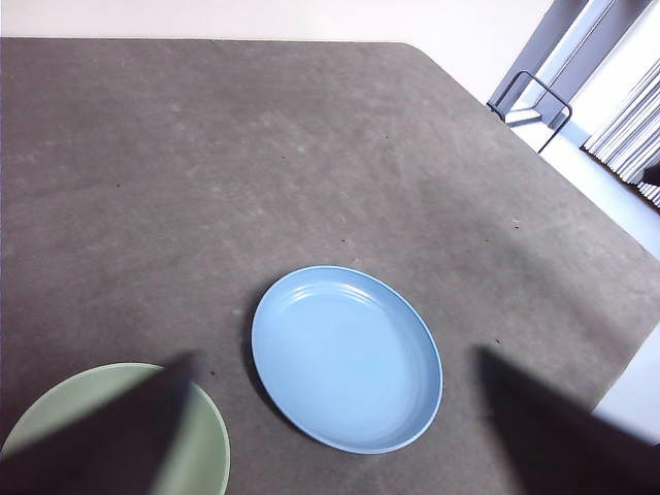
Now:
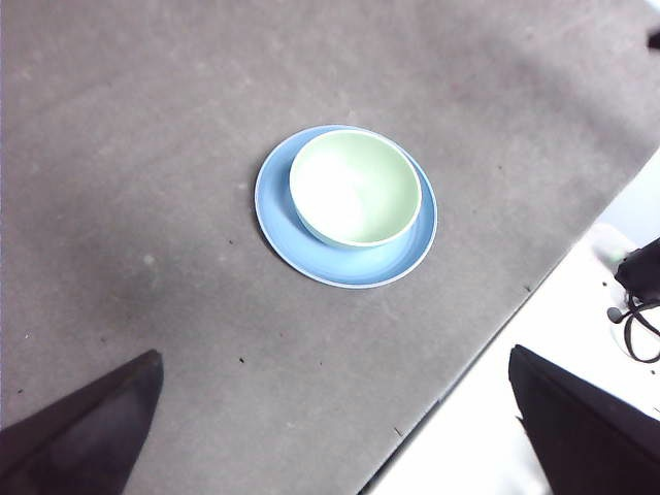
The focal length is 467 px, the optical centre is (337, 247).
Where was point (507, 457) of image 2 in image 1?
out of view
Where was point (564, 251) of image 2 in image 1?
hidden
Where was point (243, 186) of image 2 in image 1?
[238, 311]
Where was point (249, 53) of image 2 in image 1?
[264, 187]
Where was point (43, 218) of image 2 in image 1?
[0, 307]
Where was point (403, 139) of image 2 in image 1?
[405, 295]
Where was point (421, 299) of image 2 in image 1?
[421, 478]
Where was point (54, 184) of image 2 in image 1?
[25, 272]
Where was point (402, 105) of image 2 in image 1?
[405, 263]
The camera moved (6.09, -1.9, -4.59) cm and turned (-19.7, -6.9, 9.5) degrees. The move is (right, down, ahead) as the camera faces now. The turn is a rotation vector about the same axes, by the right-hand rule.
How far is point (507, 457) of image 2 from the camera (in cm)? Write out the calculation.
Same point in image 1: out of view, so can't triangulate
Depth by eye ≈ 44.8 cm
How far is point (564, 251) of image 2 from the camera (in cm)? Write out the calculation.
Same point in image 1: hidden, so can't triangulate
Depth by eye ≈ 56.3 cm
